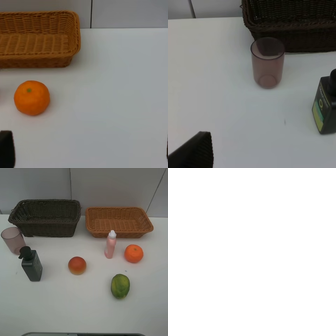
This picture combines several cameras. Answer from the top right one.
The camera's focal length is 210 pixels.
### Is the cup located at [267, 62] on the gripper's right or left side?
I'd say left.

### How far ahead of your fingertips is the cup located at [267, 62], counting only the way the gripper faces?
286 millimetres along the approach axis.

